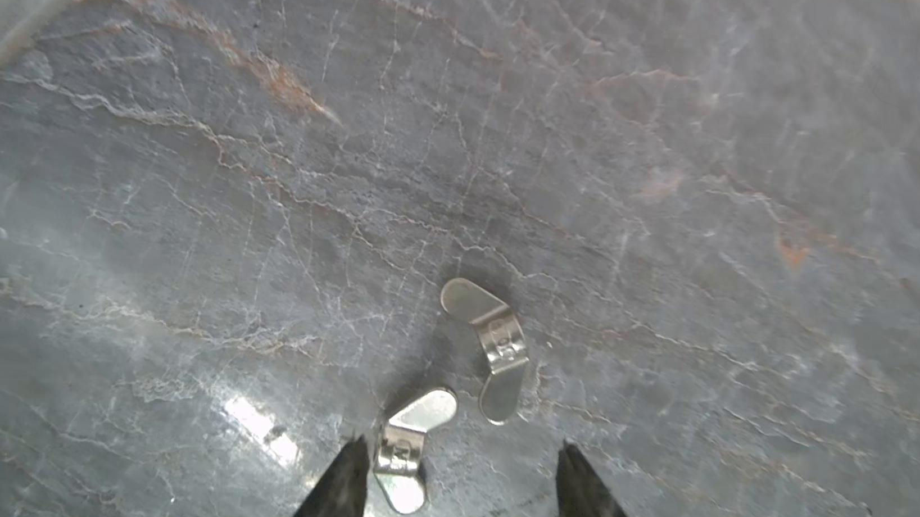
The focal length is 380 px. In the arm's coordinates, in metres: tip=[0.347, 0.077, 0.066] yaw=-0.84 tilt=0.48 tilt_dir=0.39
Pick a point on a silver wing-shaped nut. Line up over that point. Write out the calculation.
Silver wing-shaped nut: pixel (470, 302)
Going straight down, the gripper lands at: (436, 390)
Gap right in the image ≈ 0.015 m
Gap up in the image ≈ 0.028 m
Image right, in the arm's axes = (cos(yaw), sin(yaw)) = (cos(-0.84), sin(-0.84)) = (0.667, -0.745)
Image up, in the arm's axes = (-sin(yaw), cos(yaw)) = (0.745, 0.667)
Move = gap right · image right + gap up · image up = 0.015 · (0.667, -0.745) + 0.028 · (0.745, 0.667) = (0.031, 0.008) m
New position = tip + move = (0.347, 0.077) + (0.031, 0.008) = (0.378, 0.085) m
Distance to move = √(0.031² + 0.008²) = 0.032 m
Lined up before moving (within 0.02 m)? 0.032 ≥ 0.02, so no
